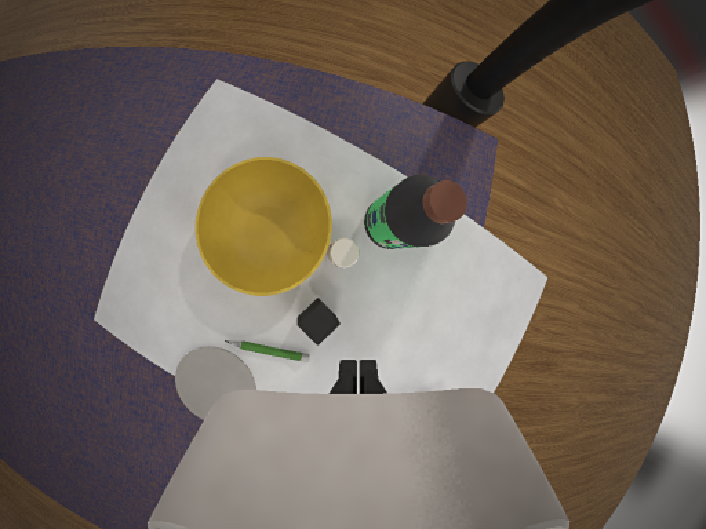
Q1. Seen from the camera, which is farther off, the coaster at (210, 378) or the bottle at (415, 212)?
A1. coaster

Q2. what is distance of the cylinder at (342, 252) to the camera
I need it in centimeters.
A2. 30.3

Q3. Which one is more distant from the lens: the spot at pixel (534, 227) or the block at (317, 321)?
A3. spot at pixel (534, 227)

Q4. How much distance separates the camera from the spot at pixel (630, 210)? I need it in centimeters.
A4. 161.5

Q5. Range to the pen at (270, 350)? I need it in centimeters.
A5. 32.0

